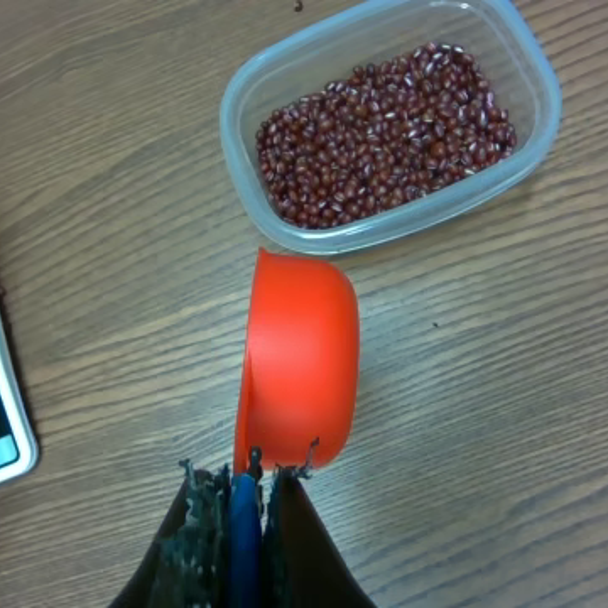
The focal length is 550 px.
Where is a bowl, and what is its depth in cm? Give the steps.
Position in the image: (387, 26)
Edge pixels: (234, 186), (540, 51)
Size in the image = √((540 − 234)² + (186 − 51)²) = 334 px
True size ≈ 16.0 cm
Depth = focal length × true size / size in the image = 550 × 16.0 / 334 = 26.3 cm
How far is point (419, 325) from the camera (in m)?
0.316
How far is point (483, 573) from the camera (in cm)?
28.5
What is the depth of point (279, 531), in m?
0.071
